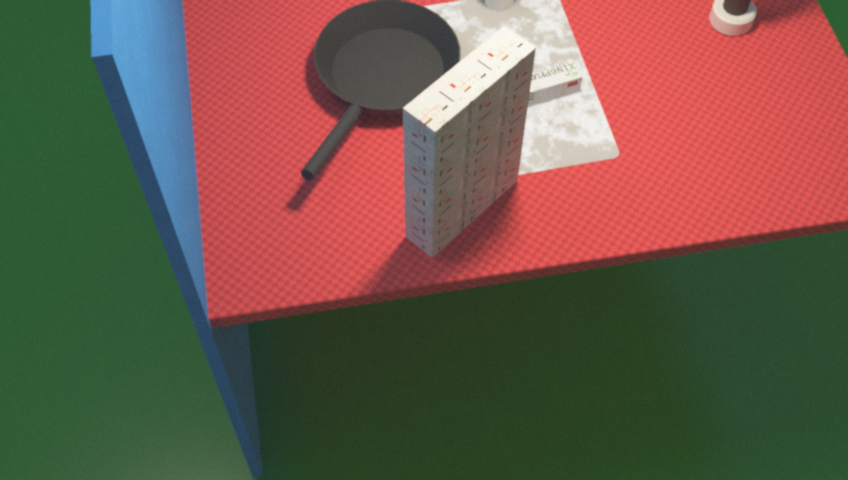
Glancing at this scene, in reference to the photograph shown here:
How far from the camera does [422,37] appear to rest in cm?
179.8

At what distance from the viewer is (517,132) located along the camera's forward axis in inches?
59.89

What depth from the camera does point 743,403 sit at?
2118mm

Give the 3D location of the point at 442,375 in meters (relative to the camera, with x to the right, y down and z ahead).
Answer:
(0.038, 0.275, 2.147)

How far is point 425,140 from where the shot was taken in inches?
52.94

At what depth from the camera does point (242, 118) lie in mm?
1708

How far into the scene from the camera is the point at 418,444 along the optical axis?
2.07m

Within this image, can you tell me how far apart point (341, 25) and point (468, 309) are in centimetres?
71.8

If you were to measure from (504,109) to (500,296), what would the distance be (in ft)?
2.84

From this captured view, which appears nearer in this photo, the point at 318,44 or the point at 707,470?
the point at 318,44

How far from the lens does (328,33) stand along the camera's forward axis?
5.772 feet

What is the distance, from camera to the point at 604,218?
1608 mm

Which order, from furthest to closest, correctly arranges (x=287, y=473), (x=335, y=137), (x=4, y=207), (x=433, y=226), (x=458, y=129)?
(x=4, y=207)
(x=287, y=473)
(x=335, y=137)
(x=433, y=226)
(x=458, y=129)

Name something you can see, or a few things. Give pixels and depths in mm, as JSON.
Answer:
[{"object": "pan", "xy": [379, 62], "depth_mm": 1767}]

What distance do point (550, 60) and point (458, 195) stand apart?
0.40 m

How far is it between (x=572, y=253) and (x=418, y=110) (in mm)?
381

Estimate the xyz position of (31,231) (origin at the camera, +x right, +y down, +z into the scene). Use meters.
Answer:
(-0.865, -0.019, 2.327)

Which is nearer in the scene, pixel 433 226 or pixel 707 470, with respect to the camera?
pixel 433 226
